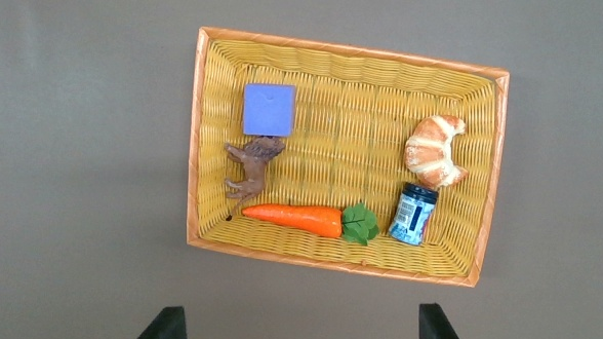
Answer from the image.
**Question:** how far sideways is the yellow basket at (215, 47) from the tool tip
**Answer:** left: 12.9 centimetres

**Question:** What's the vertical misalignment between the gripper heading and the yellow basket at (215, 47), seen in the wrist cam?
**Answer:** up: 16.8 centimetres

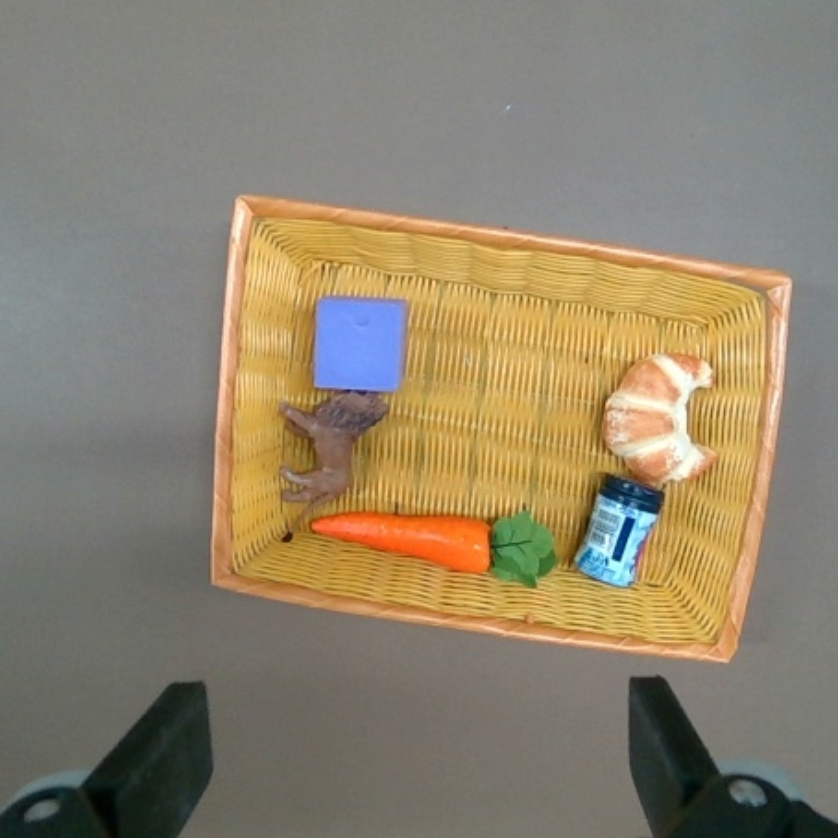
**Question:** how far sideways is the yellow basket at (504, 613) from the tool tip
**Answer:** right: 4.0 centimetres

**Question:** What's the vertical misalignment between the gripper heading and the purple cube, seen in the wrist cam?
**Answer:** up: 8.2 centimetres

